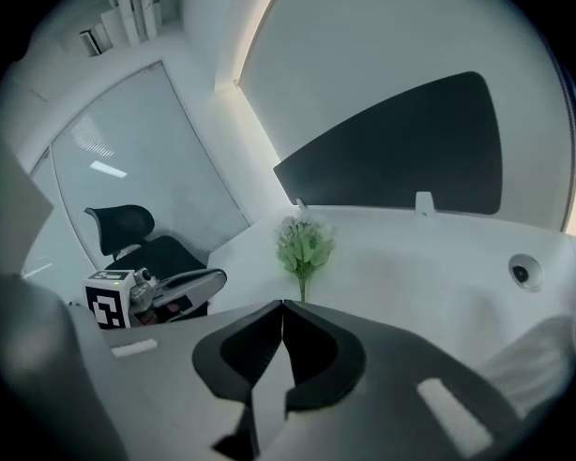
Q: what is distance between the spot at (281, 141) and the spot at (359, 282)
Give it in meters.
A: It comes to 0.862 meters.
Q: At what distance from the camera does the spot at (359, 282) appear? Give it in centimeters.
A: The depth is 21.3 centimeters.
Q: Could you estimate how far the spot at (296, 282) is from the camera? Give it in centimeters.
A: About 28.9 centimeters from the camera.
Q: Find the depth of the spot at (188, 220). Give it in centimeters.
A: About 82.0 centimeters from the camera.
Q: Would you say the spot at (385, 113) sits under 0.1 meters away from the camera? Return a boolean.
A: False
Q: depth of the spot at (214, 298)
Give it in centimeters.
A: About 38.2 centimeters.
